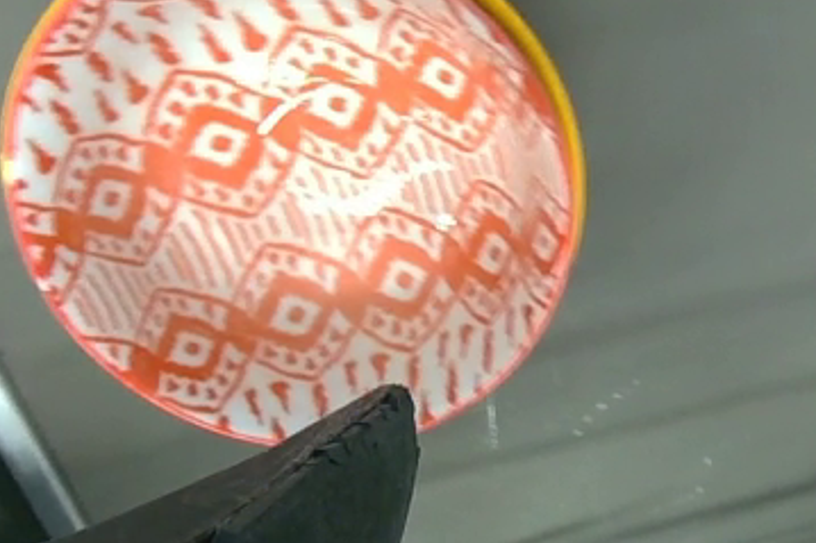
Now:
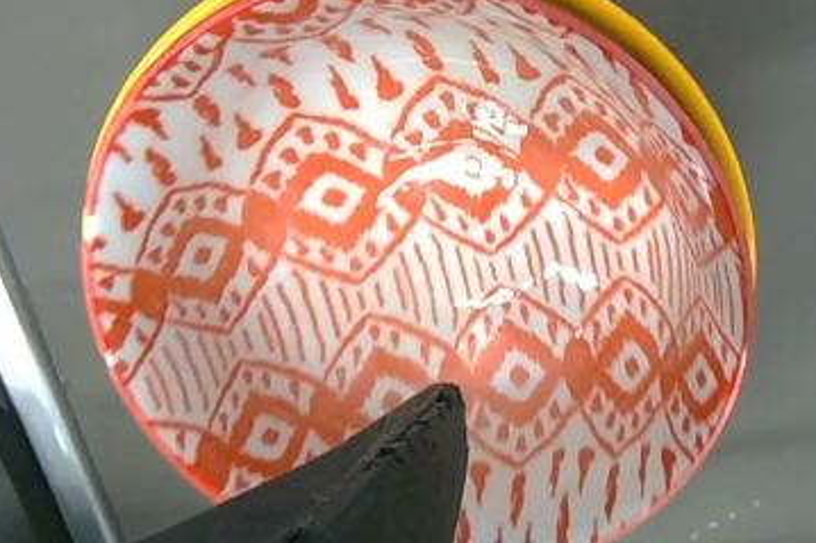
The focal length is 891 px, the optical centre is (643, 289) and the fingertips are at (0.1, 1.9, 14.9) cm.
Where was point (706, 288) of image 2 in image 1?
[537, 167]
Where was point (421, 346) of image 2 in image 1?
[316, 266]
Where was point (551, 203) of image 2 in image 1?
[409, 127]
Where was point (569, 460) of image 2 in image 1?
[452, 336]
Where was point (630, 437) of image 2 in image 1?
[498, 306]
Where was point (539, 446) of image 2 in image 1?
[428, 332]
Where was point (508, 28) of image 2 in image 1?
out of view
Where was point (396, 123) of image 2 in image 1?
[266, 72]
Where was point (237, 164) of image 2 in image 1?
[131, 117]
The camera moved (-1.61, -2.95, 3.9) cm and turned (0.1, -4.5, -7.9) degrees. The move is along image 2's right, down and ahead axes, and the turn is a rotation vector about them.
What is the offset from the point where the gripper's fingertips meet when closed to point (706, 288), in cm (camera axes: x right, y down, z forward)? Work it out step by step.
Match in image 1: (537, 167)
Lens distortion: small
Corrected for the turn = (537, 167) rotated by (-0.1, 4.5, 7.9) degrees = (625, 161)
Parallax in y = 161 - 288 = -127 px
Pixels from centre = 161 - 289 = -128 px
Depth = (focal length * move down - pixels from centre * move ahead) / parallax = (891 * (-2.95) - (-128) * 3.9) / (-127) = (-2628.45 - (-499.2)) / (-127) = -2129.25 / (-127) = 16.8 cm
Right of the camera = (x - centre x) * depth / focal length = (706 - 643) * 16.8 / 891 = 1.2 cm
Down from the camera = (y - centre y) * depth / focal length = (288 - 289) * 16.8 / 891 = 0.0 cm
From the fingertips = (right, down, depth) - fingertips = (1.2, 0.0, 16.8) - (0.1, 1.9, 14.9) = (1.1, -1.9, 1.9) cm
Is that point where the fingertips would close? no
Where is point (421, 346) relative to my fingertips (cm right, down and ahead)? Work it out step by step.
Match in image 1: (316, 266)
Lens distortion: small
Corrected for the turn = (316, 266) rotated by (-0.1, 4.5, 7.9) degrees = (399, 229)
Parallax in y = 229 - 346 = -117 px
Pixels from centre = 229 - 289 = -60 px
Depth = (focal length * move down - pixels from centre * move ahead) / parallax = (891 * (-2.95) - (-60) * 3.9) / (-117) = (-2628.45 - (-234)) / (-117) = -2394.45 / (-117) = 20.5 cm
Right of the camera = (x - centre x) * depth / focal length = (421 - 643) * 20.5 / 891 = -5.1 cm
Down from the camera = (y - centre y) * depth / focal length = (346 - 289) * 20.5 / 891 = 1.3 cm
From the fingertips = (right, down, depth) - fingertips = (-5.1, 1.3, 20.5) - (0.1, 1.9, 14.9) = (-5.2, -0.6, 5.6) cm
Is that point where the fingertips would close? no
